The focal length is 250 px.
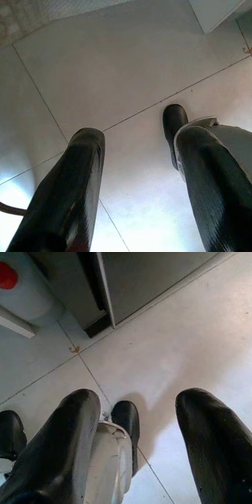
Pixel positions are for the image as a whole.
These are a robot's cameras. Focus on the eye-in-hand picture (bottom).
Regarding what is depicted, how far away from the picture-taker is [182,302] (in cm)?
65.1

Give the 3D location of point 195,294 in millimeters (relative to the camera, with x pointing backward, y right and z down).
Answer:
(-651, 189, -226)

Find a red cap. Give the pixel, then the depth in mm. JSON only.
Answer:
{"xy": [2, 275], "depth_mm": 423}

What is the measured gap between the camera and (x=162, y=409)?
0.647 m

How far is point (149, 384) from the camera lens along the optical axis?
0.651 meters

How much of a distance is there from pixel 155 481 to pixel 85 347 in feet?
1.317

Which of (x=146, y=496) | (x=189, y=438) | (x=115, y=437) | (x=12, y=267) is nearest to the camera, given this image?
(x=189, y=438)

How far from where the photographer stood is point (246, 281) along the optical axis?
25.78 inches

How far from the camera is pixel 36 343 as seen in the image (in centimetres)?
66.0

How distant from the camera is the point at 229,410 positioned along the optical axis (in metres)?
0.079

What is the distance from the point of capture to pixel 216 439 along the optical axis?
2.69 inches

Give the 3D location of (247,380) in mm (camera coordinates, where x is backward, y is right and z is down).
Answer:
(-652, 325, 6)

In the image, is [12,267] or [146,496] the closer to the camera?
[12,267]

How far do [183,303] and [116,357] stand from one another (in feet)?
0.759

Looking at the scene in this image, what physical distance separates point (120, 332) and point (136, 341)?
0.161 ft

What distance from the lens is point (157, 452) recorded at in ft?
2.107

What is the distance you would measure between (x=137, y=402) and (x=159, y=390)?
6.8cm

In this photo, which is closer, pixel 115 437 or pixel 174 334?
pixel 115 437
